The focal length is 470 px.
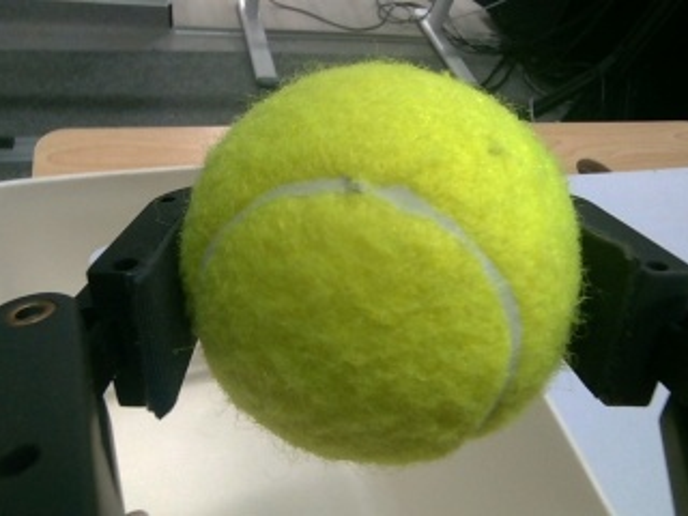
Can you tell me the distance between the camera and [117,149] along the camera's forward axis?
38.1cm

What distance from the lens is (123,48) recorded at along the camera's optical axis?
1.474 meters

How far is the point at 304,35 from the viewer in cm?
178.8

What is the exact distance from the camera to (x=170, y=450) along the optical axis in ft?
0.799

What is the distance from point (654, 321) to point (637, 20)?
67.37 inches

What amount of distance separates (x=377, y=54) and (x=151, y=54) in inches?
33.21

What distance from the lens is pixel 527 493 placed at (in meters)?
0.159

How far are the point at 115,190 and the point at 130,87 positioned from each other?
1429 millimetres

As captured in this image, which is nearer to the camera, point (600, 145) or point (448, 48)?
point (600, 145)

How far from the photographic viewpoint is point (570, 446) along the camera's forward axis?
140 mm

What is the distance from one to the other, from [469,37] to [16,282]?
2258 mm

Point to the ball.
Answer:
[375, 259]

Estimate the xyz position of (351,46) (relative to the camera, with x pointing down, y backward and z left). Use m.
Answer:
(-0.835, -1.837, -0.028)

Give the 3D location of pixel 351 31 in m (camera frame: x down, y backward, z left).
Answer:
(-0.926, -1.900, -0.029)

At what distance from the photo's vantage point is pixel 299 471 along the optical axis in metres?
0.252

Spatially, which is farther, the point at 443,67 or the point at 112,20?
the point at 443,67

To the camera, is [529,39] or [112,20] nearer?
[112,20]

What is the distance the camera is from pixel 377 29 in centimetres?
195.5
